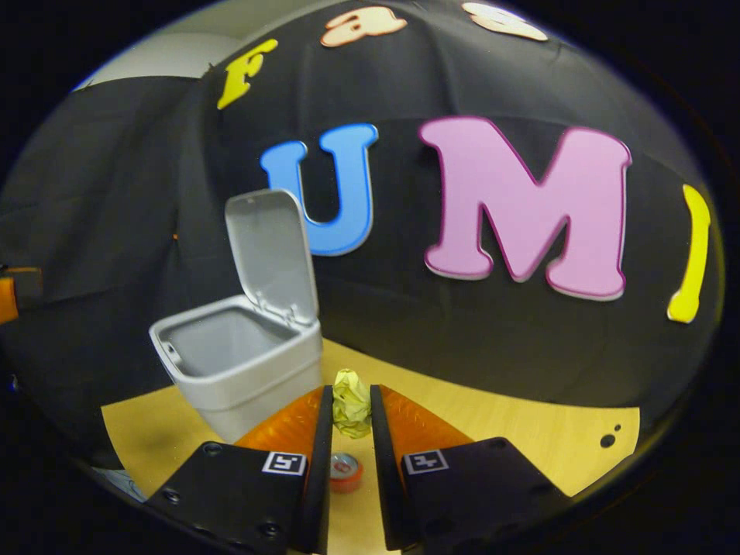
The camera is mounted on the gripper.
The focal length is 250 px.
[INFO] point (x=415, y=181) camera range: 38 centimeters
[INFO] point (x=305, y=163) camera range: 48 centimeters
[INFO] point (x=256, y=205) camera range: 30 centimeters
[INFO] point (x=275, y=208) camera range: 28 centimeters
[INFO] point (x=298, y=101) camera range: 41 centimeters
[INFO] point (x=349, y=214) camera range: 48 centimeters
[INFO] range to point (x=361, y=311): 58 centimeters
